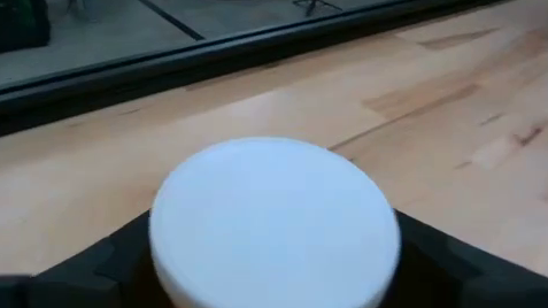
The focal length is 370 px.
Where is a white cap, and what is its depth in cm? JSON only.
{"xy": [276, 238], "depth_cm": 6.4}
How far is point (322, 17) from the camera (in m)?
0.29
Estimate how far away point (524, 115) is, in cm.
22.3
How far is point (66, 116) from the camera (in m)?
0.21
